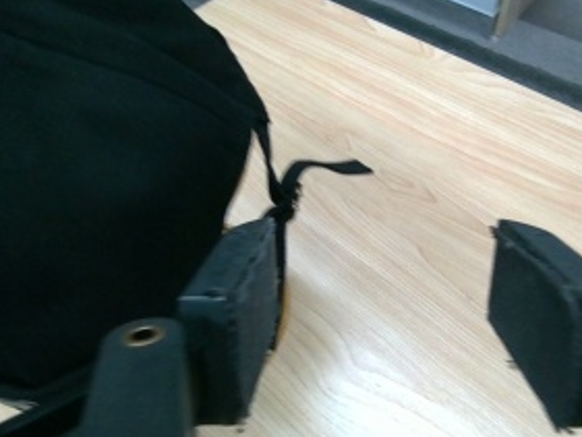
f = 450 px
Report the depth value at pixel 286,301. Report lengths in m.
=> ~0.358 meters.
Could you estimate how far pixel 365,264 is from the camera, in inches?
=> ~14.5 inches.
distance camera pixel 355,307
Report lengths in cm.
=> ~34.7 centimeters.
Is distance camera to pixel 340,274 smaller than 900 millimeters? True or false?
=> True.
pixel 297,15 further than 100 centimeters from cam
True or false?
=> False.
